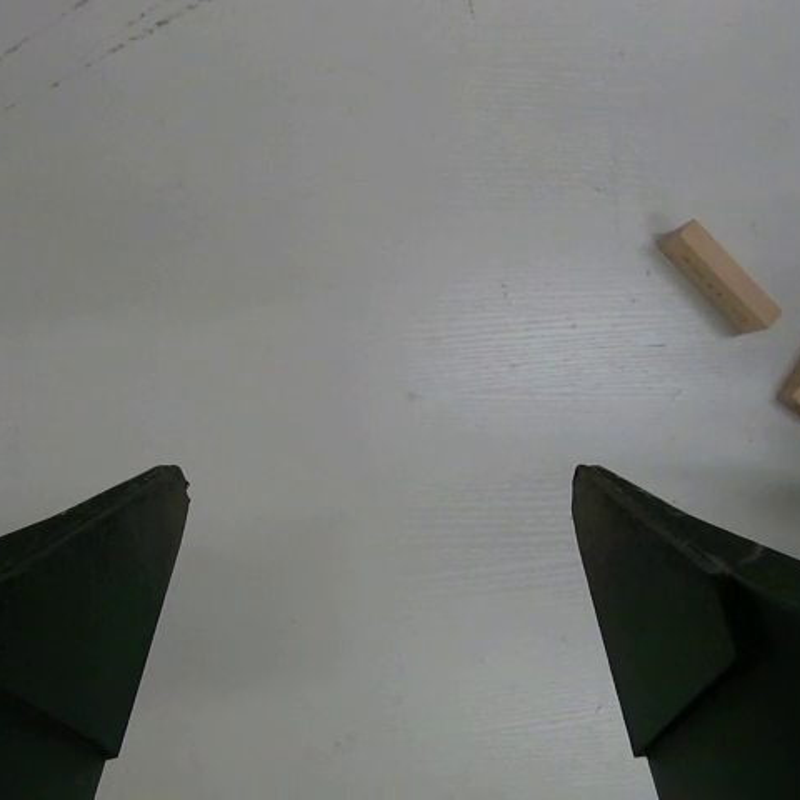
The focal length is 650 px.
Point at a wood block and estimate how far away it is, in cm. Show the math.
Location: (692, 250)
Opposite edges: (675, 231), (766, 327)
Apparent size = √((766 - 675)² + (327 - 231)²) = 132 px
Real size ≈ 7.6 cm
Depth = focal length × real size / apparent size = 650 × 7.6 / 132 = 37.4 cm
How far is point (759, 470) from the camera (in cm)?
39.1
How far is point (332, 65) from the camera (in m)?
0.37
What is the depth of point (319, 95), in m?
0.37
